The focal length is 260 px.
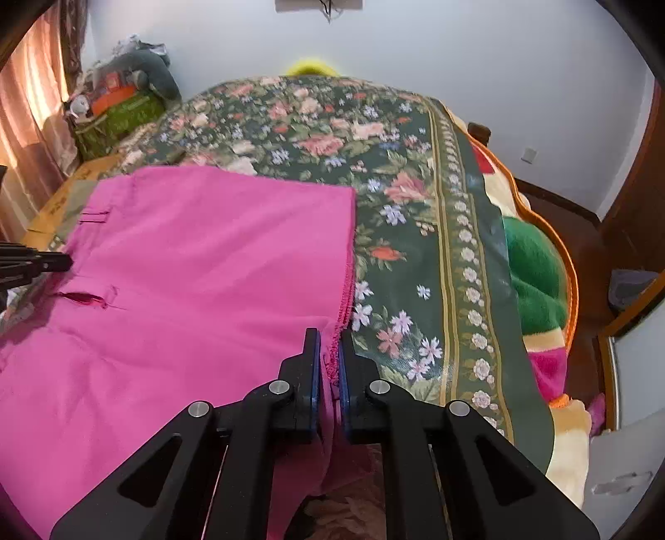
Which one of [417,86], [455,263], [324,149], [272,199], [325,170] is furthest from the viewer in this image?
[417,86]

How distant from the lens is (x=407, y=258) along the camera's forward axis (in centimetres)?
17.4

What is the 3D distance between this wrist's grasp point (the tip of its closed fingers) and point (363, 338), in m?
0.025

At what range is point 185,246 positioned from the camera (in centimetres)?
17.9

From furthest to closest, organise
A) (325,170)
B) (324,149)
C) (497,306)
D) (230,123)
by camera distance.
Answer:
(230,123)
(324,149)
(325,170)
(497,306)

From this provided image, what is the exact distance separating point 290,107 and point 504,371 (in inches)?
21.36

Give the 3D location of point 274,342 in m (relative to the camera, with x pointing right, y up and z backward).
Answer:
(-0.027, -0.035, -0.129)

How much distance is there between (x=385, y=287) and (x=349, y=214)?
0.250 feet

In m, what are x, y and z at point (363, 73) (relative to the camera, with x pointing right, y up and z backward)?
(0.191, 0.996, -0.962)

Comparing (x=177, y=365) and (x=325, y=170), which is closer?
(x=177, y=365)

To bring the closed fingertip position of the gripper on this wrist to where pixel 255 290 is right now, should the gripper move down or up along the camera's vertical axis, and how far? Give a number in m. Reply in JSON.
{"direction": "up", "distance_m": 0.028}

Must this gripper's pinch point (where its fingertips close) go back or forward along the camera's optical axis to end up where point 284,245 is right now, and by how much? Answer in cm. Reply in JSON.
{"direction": "forward", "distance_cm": 5.1}

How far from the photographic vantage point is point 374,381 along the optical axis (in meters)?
0.078

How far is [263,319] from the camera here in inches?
5.50

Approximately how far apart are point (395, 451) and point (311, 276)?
0.122 m

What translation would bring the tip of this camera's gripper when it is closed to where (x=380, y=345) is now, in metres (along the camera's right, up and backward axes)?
(0.030, -0.002, -0.008)

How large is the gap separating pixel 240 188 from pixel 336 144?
0.579ft

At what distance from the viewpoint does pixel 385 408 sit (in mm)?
69

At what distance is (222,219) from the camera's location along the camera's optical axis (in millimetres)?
197

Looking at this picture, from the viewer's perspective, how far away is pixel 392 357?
131 millimetres

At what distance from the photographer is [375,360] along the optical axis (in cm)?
13.3

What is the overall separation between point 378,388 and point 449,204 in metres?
0.194

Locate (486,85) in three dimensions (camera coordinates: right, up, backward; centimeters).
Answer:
(80.6, 95.2, -81.4)

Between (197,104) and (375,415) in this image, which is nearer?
(375,415)

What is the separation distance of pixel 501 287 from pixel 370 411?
0.144 m

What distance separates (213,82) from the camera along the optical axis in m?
1.080
